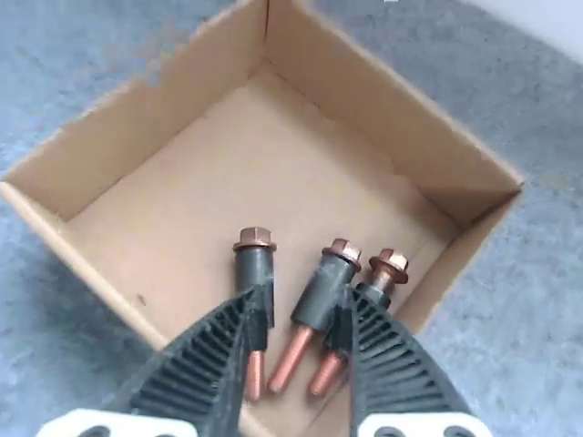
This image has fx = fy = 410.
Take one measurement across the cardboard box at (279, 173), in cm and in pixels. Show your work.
Actual size: about 15.1 cm
Edge pixels: (141, 334), (378, 60)
Size in the image = sqrt((378 - 141)^2 + (334 - 60)^2) = 362 px
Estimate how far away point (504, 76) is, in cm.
26.6
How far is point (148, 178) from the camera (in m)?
0.211
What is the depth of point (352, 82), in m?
0.204
